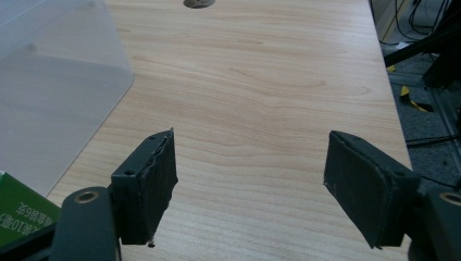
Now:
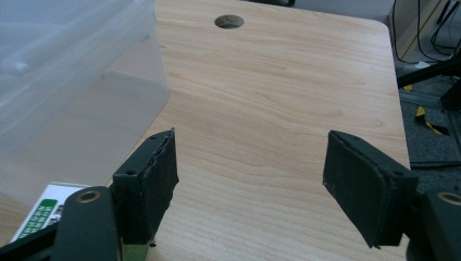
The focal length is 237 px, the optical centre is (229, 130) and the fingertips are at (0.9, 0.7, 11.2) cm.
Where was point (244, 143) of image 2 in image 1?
[218, 122]
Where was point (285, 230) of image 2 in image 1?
[269, 213]
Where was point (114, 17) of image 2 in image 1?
out of view
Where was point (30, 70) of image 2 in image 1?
out of view
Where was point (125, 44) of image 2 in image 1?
[60, 10]
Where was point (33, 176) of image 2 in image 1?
out of view
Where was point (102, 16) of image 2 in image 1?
out of view
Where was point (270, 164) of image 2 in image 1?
[248, 142]
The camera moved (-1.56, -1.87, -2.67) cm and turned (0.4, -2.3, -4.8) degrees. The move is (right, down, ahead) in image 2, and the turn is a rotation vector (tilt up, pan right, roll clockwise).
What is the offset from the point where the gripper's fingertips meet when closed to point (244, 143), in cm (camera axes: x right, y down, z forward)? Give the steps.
Same point in image 1: (218, 122)
Lens distortion: small
Without the rotation = (218, 122) rotated by (-0.4, 2.3, 4.8) degrees = (228, 123)
Disparity in y = 123 − 143 = -20 px
Pixels from centre = 123 − 130 = -7 px
Depth = (focal length × move down − pixels from centre × move ahead) / disparity = (237 × (-1.87) − (-7) × (-2.67)) / (-20) = (-443.19 − 18.69) / (-20) = -461.88 / (-20) = 23.1 cm
Right of the camera = (x − centre x) × depth / focal length = (244 − 229) × 23.1 / 237 = 1.5 cm
Down from the camera = (y − centre y) × depth / focal length = (143 − 130) × 23.1 / 237 = 1.3 cm
From the fingertips = (right, down, depth) − fingertips = (1.5, 1.3, 23.1) − (0.9, 0.7, 11.2) = (0.6, 0.6, 11.9) cm
Between the fingers? no
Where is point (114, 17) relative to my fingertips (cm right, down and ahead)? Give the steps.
Same point in image 1: out of view, so can't triangulate
Depth by eye ≈ 16.6 cm
Right of the camera ≈ -8.2 cm
Down from the camera ≈ -8.0 cm
From the fingertips = (right, down, depth) − fingertips = (-8.2, -8.0, 16.6) − (0.9, 0.7, 11.2) = (-9.1, -8.7, 5.4) cm
Between the fingers? no
